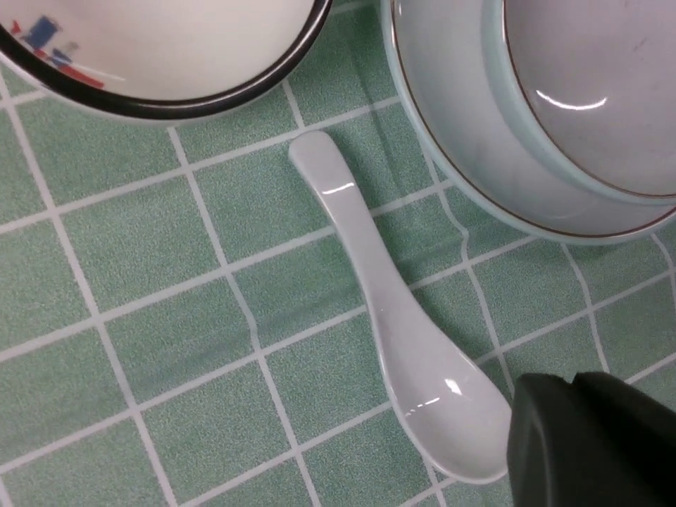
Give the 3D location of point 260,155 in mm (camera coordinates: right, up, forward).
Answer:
(-30, 38, 244)

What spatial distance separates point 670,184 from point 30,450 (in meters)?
0.257

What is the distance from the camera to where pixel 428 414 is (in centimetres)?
24.9

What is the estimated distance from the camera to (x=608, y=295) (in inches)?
11.61

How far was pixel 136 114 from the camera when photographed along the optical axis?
179mm

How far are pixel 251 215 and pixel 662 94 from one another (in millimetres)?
187

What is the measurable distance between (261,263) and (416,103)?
8.5cm

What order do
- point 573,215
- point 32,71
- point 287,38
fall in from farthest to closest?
point 573,215 → point 287,38 → point 32,71

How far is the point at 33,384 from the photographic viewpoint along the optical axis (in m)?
0.214

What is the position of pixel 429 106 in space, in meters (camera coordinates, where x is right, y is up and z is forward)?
(0.035, 0.056, 0.247)

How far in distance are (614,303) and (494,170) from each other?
9.2cm

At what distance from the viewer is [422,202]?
0.268 metres

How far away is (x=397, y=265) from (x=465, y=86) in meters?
0.074

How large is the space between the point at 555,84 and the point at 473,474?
16.8 cm

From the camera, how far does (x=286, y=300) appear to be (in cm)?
24.4

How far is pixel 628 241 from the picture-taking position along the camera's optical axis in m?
0.300

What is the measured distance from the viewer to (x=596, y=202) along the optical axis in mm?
273

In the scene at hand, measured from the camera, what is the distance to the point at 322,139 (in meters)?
0.243

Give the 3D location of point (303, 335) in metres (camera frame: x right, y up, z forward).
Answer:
(-0.014, -0.032, 0.247)

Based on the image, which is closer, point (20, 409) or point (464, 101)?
point (20, 409)

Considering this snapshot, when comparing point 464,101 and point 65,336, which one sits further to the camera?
point 464,101

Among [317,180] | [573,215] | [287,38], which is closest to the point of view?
[287,38]

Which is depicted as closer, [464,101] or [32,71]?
[32,71]
